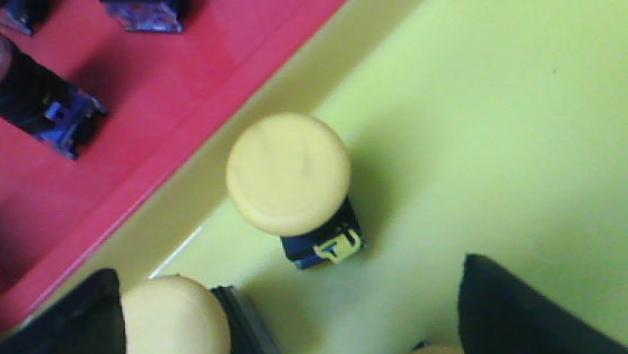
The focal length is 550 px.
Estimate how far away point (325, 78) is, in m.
0.250
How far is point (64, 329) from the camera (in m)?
0.089
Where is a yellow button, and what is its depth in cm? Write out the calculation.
Position in the image: (287, 164)
Opposite edges: (226, 174), (349, 174)
Size in pixels = 349 − 226 = 123 px
Real size ≈ 3.8 cm
Distance = focal length × real size ÷ size in pixels = 550 × 3.8 ÷ 123 = 17.0 cm
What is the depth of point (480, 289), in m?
0.105
